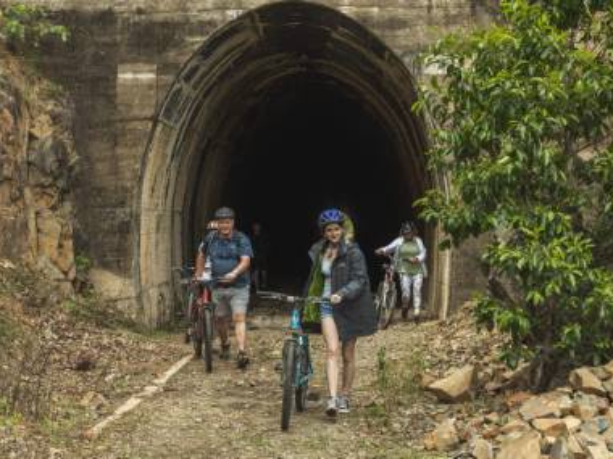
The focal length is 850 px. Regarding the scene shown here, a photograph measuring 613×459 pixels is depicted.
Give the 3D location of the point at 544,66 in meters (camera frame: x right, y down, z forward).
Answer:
(2.10, -1.44, 7.36)

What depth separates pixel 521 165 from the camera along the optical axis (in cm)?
709

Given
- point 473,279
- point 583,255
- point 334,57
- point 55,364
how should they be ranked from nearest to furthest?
point 583,255, point 55,364, point 473,279, point 334,57

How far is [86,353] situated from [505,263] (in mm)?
5357

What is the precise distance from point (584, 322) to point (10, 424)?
484 centimetres

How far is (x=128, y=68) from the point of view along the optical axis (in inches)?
499

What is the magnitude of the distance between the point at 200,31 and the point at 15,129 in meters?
2.96

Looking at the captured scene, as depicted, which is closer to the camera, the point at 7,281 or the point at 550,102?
the point at 550,102

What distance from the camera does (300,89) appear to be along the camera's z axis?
18.4 meters

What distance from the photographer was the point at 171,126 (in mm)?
12875

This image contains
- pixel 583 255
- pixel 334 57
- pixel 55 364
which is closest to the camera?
pixel 583 255

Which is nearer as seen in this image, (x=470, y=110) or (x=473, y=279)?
(x=470, y=110)

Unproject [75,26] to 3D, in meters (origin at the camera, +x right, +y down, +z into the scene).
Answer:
(-3.41, -3.01, 12.84)

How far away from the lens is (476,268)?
12112mm

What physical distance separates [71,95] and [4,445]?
24.2 ft

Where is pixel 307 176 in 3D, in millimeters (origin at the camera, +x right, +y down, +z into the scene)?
(37, -1821, 29074)

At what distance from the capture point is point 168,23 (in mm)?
12632

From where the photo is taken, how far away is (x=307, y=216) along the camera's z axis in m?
30.4

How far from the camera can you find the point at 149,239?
513 inches

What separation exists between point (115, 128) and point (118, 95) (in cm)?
48

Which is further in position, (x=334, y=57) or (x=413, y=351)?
(x=334, y=57)

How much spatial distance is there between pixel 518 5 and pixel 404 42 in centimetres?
492

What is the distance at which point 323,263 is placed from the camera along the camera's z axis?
7.53 meters
